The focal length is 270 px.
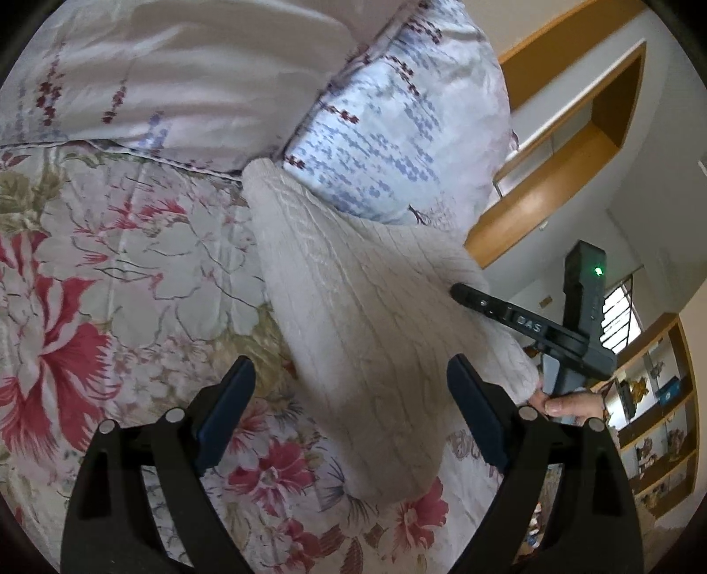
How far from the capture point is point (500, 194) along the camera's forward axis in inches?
57.75

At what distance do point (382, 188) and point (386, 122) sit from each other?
75 mm

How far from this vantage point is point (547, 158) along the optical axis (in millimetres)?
1257

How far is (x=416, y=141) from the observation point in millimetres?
269

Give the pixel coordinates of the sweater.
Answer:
(362, 318)

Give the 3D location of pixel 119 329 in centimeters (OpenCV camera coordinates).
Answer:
(-10.2, 1.8, 8.6)

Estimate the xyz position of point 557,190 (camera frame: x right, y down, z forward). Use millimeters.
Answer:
(1276, -605, 1247)

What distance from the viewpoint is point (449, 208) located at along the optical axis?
0.361 metres

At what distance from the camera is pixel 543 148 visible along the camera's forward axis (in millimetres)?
1162

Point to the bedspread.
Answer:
(110,287)

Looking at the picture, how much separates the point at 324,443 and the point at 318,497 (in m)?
0.032

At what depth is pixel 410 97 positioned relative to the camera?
237mm

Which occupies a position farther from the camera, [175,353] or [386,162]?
[386,162]

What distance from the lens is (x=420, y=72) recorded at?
22.5 centimetres

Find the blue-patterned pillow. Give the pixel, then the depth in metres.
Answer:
[397,124], 0.245 metres

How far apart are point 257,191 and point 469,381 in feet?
0.622

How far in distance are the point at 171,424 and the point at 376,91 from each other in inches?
11.61

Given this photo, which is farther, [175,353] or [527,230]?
[527,230]

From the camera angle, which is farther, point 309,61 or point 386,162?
point 386,162

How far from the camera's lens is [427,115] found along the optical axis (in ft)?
0.857
